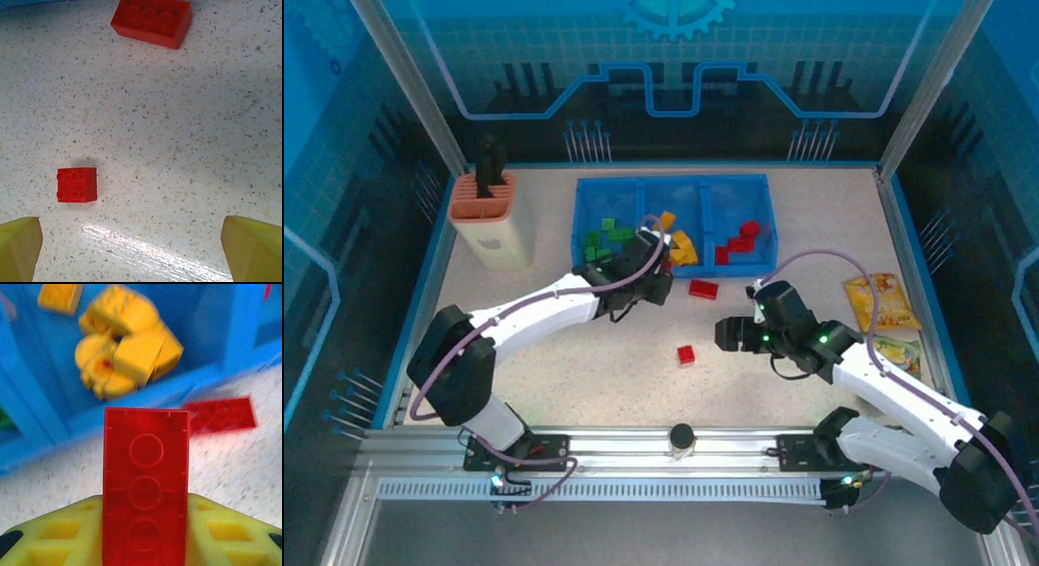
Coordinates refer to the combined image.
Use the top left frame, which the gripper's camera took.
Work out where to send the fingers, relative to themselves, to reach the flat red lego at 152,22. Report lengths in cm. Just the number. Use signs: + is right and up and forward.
[1.9, 7.9, 14.9]

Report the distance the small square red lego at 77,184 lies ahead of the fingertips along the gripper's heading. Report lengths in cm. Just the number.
10.1

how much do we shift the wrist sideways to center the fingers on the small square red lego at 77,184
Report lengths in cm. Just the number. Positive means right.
-4.7

